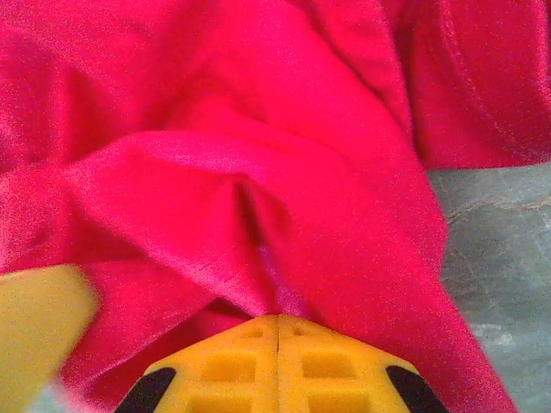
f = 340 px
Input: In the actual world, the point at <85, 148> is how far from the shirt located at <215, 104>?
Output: Around 1.8 in
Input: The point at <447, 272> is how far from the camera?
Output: Around 4.3 in
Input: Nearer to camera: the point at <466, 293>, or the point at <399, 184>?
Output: The point at <399, 184>
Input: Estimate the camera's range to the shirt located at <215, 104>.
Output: Around 3.9 in
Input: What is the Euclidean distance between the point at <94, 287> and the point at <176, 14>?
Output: Around 3.2 in
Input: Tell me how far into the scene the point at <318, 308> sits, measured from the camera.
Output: Around 3.3 in
